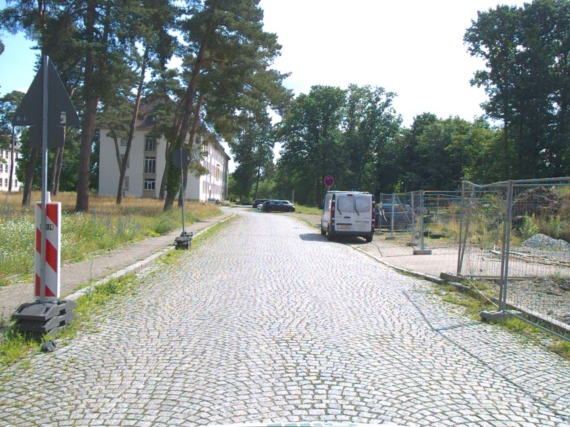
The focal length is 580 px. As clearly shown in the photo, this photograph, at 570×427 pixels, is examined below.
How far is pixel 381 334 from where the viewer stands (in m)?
6.87

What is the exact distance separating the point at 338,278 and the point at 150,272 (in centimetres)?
391

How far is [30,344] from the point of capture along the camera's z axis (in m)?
6.01

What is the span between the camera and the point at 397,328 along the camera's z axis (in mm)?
7239

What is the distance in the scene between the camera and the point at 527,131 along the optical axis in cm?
7854

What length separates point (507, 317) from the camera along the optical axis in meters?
8.31

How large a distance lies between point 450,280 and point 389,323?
4.59 m

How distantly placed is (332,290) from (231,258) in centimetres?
513

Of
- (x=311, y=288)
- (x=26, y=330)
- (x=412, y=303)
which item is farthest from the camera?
(x=311, y=288)

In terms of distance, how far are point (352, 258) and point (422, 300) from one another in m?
6.44

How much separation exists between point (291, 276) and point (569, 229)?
53.7ft

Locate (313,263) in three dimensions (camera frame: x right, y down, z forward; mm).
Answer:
(709, 1184, 14288)

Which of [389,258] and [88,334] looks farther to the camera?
[389,258]

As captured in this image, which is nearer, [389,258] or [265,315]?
[265,315]

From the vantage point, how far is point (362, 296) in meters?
9.55

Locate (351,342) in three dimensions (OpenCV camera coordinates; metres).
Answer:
(0.72, 1.35, 6.31)

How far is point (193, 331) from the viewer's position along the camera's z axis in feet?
22.0

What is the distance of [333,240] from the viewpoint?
2335cm

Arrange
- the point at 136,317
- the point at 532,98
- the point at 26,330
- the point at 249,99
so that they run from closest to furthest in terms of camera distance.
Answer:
the point at 26,330 < the point at 136,317 < the point at 249,99 < the point at 532,98

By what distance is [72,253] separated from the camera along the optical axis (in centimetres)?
1247

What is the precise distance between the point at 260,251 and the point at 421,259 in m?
4.60

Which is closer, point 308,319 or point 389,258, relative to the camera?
point 308,319

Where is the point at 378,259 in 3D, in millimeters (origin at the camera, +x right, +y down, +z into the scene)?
(2723, 1269, 16799)
